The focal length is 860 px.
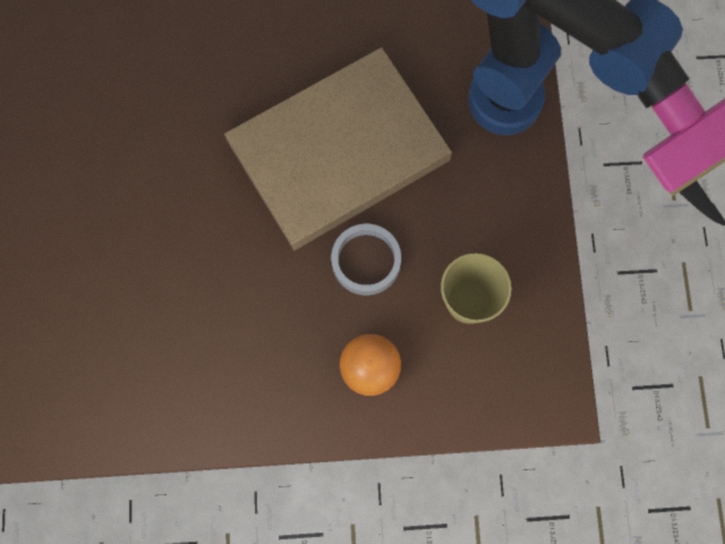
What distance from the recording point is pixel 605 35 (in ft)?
3.22

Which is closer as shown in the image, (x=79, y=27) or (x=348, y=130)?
(x=348, y=130)

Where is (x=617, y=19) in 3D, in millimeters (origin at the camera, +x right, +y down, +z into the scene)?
(295, -291, 977)

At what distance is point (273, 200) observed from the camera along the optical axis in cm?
114.7

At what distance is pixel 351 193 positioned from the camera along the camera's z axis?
114.8 centimetres

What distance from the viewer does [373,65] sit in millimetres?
1191

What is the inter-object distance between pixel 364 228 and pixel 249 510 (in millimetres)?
1046

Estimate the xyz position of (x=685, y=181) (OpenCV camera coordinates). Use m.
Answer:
(0.397, -0.111, 1.034)

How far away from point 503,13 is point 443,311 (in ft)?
1.30

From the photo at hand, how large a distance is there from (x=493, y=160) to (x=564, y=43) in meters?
1.18

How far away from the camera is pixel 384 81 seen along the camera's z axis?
3.889ft

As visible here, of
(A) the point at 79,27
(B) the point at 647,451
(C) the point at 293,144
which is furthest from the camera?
(B) the point at 647,451

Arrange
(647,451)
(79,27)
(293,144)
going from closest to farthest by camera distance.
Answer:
(293,144), (79,27), (647,451)

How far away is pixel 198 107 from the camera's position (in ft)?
3.99

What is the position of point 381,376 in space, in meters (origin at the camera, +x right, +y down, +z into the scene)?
(0.023, 0.129, 1.057)

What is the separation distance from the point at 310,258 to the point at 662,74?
0.50 m

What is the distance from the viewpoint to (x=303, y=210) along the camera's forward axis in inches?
45.00

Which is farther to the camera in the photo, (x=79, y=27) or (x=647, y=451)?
(x=647, y=451)

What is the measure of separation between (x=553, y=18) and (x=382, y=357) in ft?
1.47

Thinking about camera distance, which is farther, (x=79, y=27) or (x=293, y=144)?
(x=79, y=27)

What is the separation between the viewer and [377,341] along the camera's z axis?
1.07m

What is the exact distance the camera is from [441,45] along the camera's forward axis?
1233 millimetres

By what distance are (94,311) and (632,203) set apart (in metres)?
1.43
